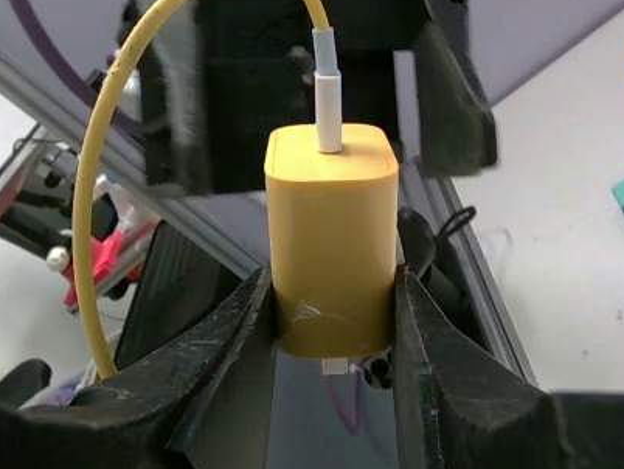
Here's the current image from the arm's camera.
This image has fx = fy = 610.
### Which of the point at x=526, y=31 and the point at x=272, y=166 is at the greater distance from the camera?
The point at x=526, y=31

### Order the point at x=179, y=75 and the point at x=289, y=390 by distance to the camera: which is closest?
The point at x=179, y=75

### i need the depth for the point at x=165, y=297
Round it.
About 111 cm

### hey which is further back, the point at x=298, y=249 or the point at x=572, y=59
The point at x=572, y=59

